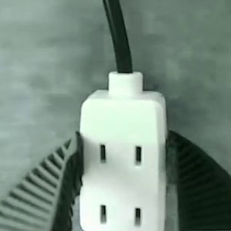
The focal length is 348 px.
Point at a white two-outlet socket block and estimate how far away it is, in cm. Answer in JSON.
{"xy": [123, 122], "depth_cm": 11.4}
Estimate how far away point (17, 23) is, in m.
0.118
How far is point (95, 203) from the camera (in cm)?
12.0
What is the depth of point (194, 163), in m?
0.106
